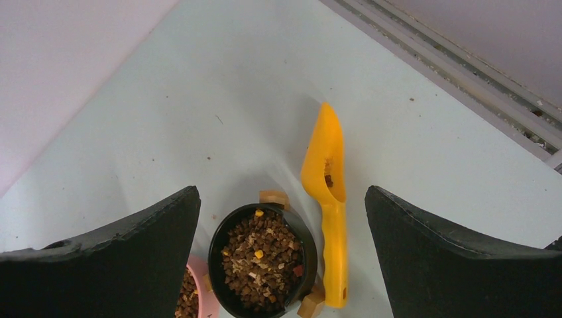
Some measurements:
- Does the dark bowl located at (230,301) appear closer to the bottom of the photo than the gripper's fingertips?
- Yep
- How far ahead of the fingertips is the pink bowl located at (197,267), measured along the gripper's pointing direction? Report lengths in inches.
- 1.6 in
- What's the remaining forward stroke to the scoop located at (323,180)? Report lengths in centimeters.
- 9.8 cm
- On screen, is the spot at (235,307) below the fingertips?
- Yep
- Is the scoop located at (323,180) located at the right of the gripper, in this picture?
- Yep
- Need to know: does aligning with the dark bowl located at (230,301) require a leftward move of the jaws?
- Yep
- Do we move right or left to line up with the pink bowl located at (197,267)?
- Left
